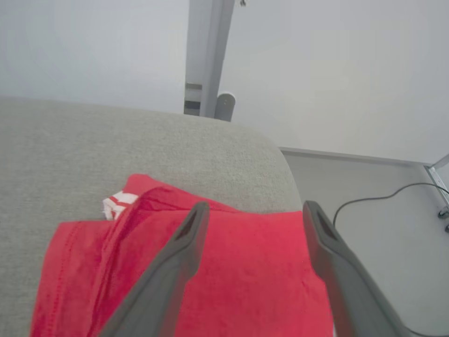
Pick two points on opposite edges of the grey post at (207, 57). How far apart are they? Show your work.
True span ≈ 7.2 cm
Endpoints: (186, 56), (224, 59)
Apparent span = √((224 - 186)² + (59 - 56)²) = 38 px
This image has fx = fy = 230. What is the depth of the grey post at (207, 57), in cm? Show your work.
Distance from the camera = focal length × true span / apparent span = 230 × 7.2 / 38 = 43.6 cm
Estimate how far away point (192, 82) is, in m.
0.469
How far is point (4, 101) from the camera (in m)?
0.276
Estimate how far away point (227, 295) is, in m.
0.185
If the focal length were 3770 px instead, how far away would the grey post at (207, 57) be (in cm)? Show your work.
Distance from the camera = focal length × true span / apparent span = 3770 × 7.2 / 38 = 714.3 cm
